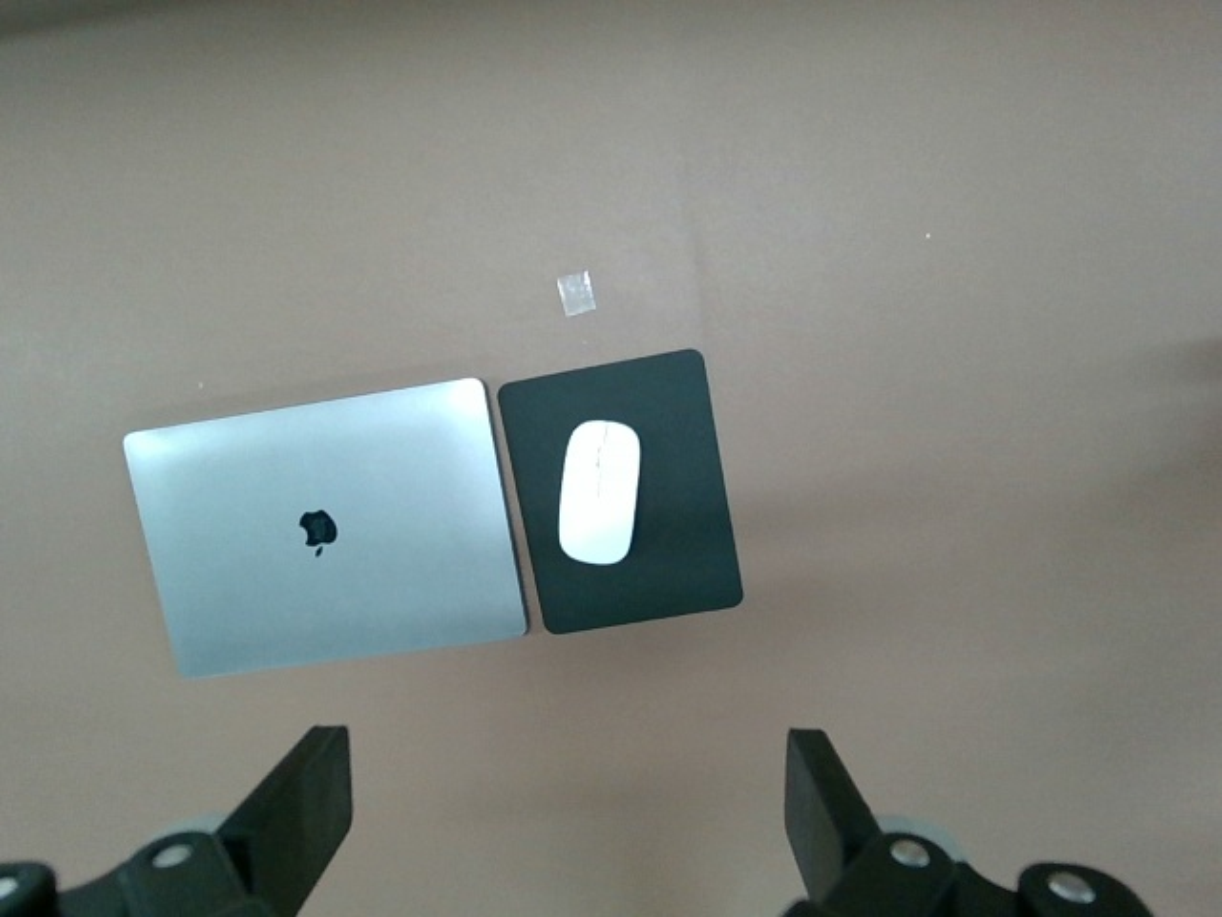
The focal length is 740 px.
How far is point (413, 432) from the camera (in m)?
0.582
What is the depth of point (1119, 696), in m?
0.582
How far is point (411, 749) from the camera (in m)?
0.627
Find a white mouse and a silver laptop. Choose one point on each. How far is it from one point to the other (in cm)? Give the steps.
White mouse: at (604, 447), depth ≈ 57.4 cm
Silver laptop: at (333, 530), depth ≈ 59.8 cm
Offset in the image plane ≈ 23.0 cm
Depth offset = 59.8 − 57.4 = 2.4 cm
Distance = √(offset in the image plane² + depth offset²) = √(23.0² + 2.4²) = 23.1 cm
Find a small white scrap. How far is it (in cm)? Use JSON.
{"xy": [575, 287], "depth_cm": 56.6}
